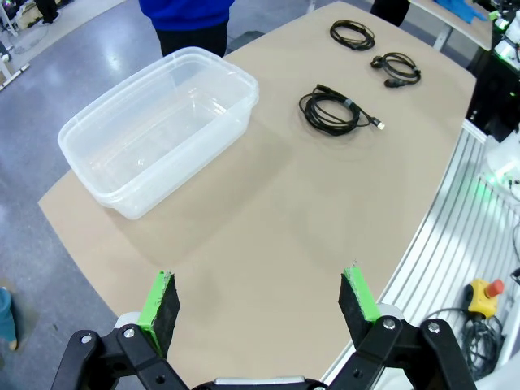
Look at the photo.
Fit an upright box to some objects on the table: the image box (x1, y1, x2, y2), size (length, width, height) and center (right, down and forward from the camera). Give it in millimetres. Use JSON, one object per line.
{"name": "clear plastic bin", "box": [58, 48, 258, 219], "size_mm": [331, 220, 115], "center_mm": [-178, -121, 500]}
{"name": "black coiled cable", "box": [299, 84, 384, 136], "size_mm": [164, 130, 18], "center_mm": [163, -172, 605]}

